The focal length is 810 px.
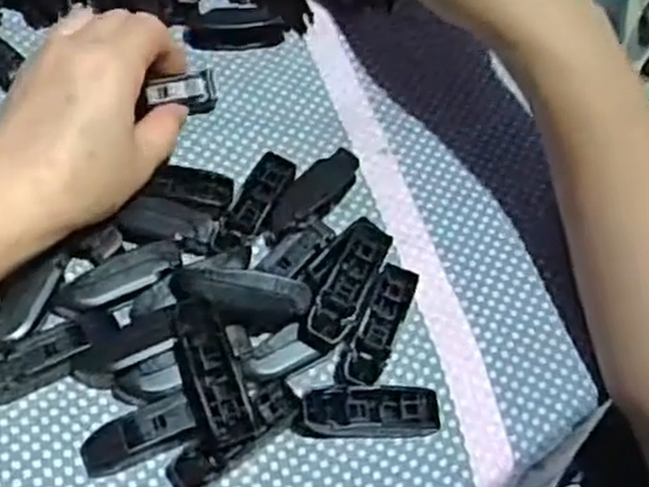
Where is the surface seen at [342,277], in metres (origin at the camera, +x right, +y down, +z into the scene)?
(0.007, 0.014, 0.346)

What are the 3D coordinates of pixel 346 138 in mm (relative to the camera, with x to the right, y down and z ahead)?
(11, -53, 403)

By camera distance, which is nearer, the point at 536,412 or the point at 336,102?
the point at 536,412

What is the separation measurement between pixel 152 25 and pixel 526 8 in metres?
0.160

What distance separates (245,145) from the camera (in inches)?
15.56

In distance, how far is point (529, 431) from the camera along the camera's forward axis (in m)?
0.350

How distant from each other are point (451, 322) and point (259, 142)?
12.6 cm

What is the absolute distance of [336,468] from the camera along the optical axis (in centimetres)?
33.2

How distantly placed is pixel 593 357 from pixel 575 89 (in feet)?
0.382

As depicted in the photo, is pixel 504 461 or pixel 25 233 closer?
pixel 25 233

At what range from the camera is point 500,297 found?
375mm

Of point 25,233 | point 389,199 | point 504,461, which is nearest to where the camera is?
point 25,233

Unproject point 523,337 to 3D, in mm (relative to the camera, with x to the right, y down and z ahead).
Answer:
(88, 41, 368)

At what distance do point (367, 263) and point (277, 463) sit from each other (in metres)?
0.088

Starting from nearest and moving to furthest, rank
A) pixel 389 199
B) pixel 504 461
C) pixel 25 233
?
pixel 25 233
pixel 504 461
pixel 389 199

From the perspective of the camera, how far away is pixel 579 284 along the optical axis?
14.43 inches

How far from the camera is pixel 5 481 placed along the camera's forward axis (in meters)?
0.313

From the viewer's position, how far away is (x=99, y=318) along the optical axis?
340mm

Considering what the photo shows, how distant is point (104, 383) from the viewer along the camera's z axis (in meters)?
0.333

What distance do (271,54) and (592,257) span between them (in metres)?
0.190

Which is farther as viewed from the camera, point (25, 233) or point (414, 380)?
point (414, 380)

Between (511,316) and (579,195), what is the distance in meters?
0.061

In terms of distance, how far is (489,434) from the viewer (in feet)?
1.137
